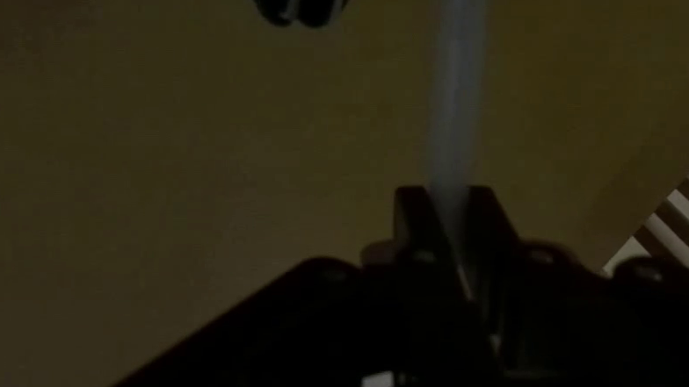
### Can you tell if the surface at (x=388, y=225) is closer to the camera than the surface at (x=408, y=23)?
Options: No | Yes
No

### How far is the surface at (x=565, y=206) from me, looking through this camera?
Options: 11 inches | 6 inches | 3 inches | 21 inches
21 inches

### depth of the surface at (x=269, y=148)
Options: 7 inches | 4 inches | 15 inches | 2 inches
15 inches

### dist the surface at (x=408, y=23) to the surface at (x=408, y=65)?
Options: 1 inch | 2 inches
1 inch

